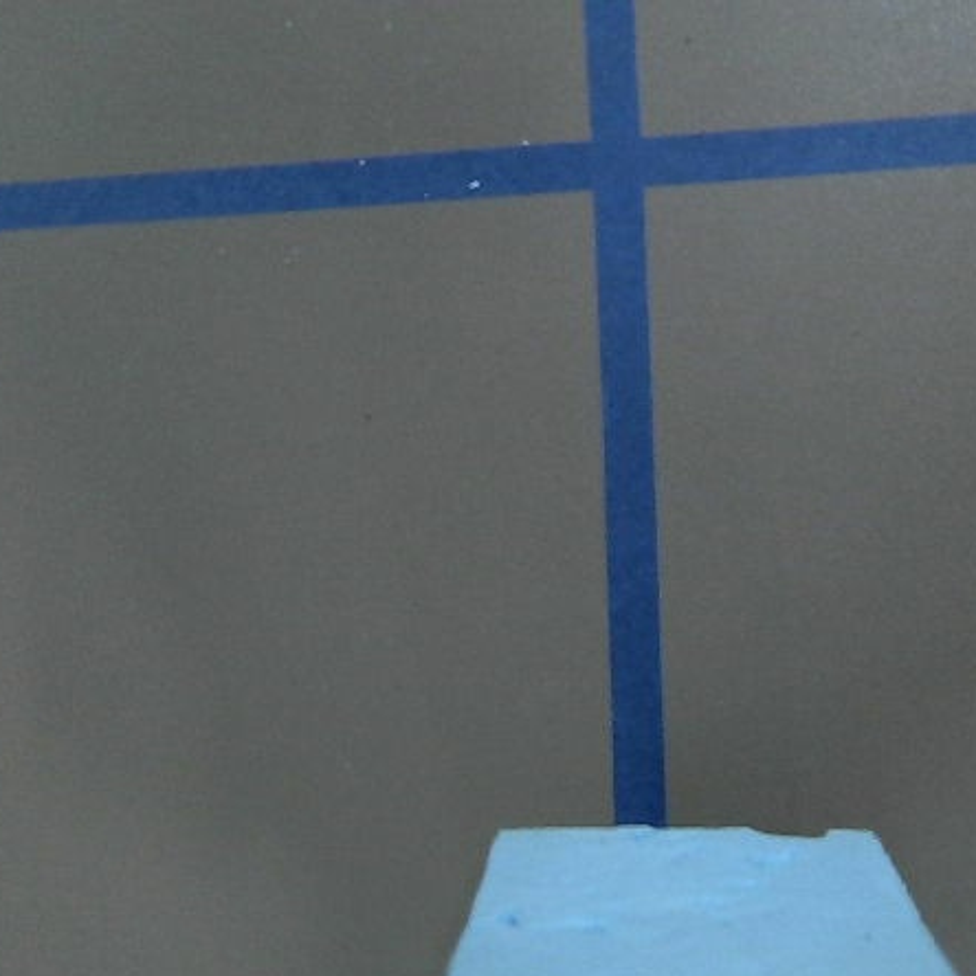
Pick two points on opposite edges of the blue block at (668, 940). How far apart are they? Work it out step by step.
Actual size ≈ 5.6 cm
Opposite edges: (460, 940), (933, 940)
Size in pixels = 933 - 460 = 473 px
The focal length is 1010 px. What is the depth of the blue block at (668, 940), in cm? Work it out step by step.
Distance from the camera = focal length × actual size / size in pixels = 1010 × 5.6 / 473 = 12.0 cm
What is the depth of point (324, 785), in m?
0.199
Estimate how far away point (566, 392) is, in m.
0.199
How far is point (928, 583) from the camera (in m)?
0.191
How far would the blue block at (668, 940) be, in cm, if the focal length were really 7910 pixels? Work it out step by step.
Distance from the camera = focal length × actual size / size in pixels = 7910 × 5.6 / 473 = 93.6 cm
